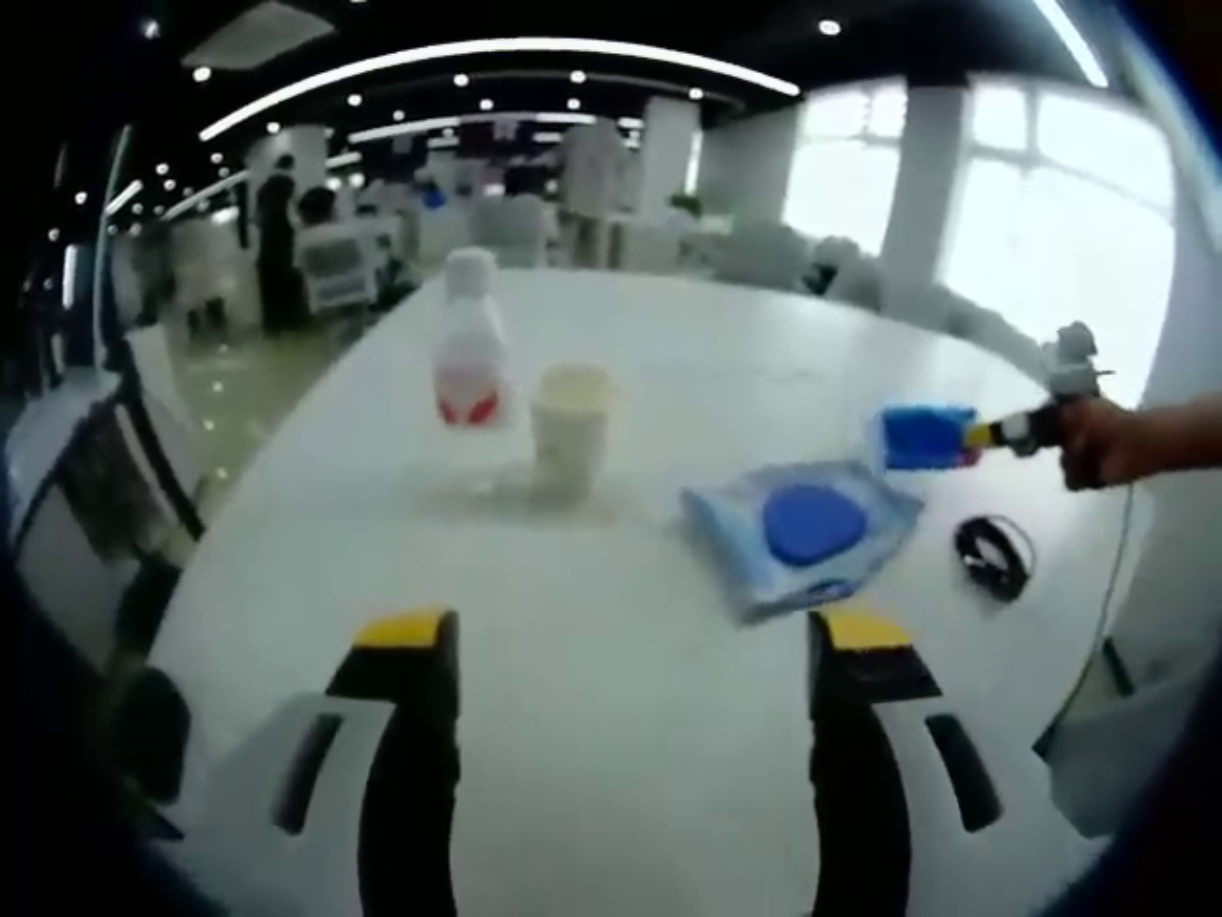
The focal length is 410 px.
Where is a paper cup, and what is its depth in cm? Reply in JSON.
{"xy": [569, 405], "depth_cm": 27.6}
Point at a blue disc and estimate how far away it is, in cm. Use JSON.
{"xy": [812, 524], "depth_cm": 29.1}
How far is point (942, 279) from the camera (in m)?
1.922
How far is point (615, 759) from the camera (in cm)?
15.5
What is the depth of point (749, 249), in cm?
198.9
